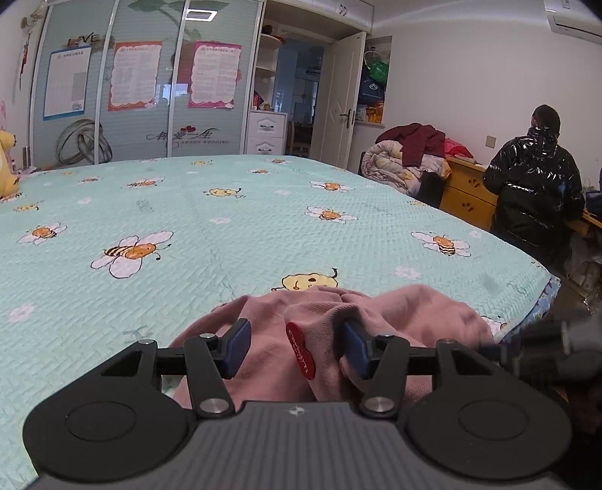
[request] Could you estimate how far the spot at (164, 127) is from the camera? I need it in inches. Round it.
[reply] 79 in
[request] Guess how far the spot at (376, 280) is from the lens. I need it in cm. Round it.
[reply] 48 cm
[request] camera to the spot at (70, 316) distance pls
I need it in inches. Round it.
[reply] 11 in
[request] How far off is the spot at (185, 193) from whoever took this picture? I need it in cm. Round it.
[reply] 83 cm
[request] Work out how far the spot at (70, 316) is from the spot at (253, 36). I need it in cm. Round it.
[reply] 263 cm
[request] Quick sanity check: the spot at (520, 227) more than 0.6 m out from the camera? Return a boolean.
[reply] true
